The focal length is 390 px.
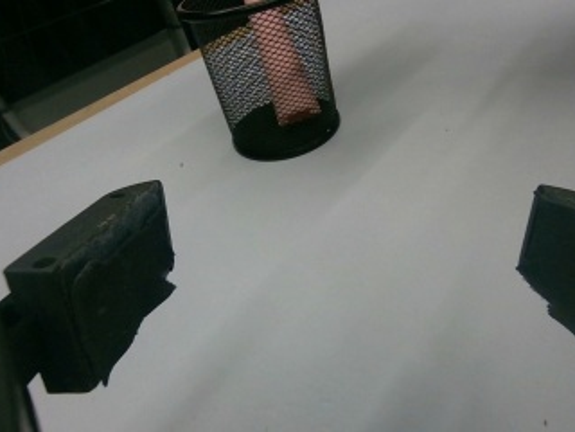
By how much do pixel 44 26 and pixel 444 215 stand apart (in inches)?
70.64

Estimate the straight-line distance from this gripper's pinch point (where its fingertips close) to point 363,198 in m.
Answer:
0.117

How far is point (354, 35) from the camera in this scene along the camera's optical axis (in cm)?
43.8

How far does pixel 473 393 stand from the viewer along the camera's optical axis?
13.1cm

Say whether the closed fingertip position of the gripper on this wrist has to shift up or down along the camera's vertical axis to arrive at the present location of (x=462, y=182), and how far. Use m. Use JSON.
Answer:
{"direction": "up", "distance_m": 0.021}

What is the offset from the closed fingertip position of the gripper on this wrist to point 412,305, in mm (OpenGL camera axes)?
(35, -36, -54)

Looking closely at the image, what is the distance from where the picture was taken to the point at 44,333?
6.9 centimetres

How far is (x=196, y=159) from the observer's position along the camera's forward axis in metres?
0.306

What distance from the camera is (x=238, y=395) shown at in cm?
15.4

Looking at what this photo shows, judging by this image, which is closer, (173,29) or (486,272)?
(486,272)

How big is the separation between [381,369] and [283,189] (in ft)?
0.437

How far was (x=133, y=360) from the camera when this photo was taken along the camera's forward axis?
0.587 feet

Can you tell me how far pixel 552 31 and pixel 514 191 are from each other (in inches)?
9.60

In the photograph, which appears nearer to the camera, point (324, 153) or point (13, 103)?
point (324, 153)

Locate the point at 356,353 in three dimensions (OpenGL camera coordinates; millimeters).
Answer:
(28, -55, -154)

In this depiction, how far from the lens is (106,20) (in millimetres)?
1644

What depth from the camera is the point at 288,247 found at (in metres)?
0.209

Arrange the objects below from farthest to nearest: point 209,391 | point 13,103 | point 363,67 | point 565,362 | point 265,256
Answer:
point 13,103
point 363,67
point 265,256
point 209,391
point 565,362

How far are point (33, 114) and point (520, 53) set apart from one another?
1.670 m

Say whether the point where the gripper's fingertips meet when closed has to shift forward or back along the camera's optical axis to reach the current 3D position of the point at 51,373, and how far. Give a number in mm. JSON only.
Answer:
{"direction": "back", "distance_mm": 39}

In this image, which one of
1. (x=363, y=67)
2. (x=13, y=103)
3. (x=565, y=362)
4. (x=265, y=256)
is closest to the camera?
(x=565, y=362)

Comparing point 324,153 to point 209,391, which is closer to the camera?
point 209,391

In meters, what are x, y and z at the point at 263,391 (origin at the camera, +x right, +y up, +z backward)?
(-0.009, -0.068, -0.152)

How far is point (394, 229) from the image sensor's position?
200 millimetres

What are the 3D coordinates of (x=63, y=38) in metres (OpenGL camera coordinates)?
(-0.861, 0.685, -1.571)

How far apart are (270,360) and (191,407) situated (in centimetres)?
3.5

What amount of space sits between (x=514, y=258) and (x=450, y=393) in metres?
0.072
